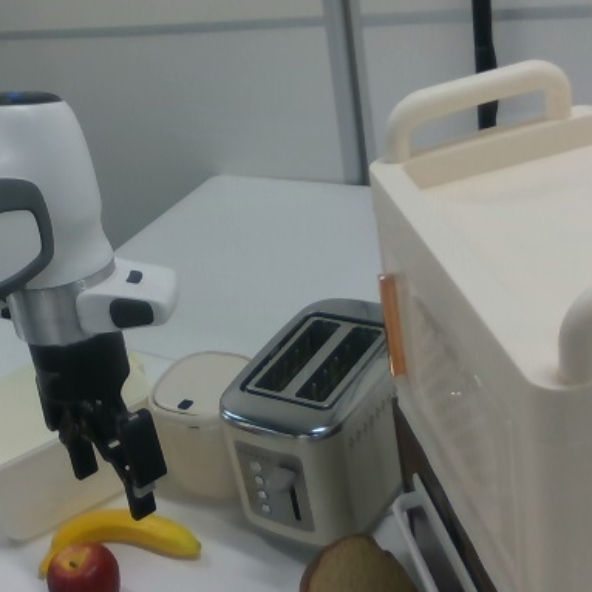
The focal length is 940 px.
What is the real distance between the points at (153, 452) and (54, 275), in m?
0.16
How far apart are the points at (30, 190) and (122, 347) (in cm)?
16.2
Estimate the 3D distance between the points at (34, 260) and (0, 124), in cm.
9.2
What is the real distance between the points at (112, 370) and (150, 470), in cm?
8.5
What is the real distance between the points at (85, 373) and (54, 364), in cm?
2.5
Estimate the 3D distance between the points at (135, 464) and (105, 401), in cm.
5.5
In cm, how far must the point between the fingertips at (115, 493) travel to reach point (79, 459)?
4.8
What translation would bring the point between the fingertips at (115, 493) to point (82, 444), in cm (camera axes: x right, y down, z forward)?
-3.0, -4.1, 1.9
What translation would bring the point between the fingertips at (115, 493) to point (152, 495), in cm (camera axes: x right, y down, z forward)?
3.4, -0.6, -5.0
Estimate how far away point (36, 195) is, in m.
0.63
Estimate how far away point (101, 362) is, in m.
0.72
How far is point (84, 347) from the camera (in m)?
0.72
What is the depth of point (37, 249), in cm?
63.5
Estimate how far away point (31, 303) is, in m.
0.69
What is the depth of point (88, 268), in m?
0.69
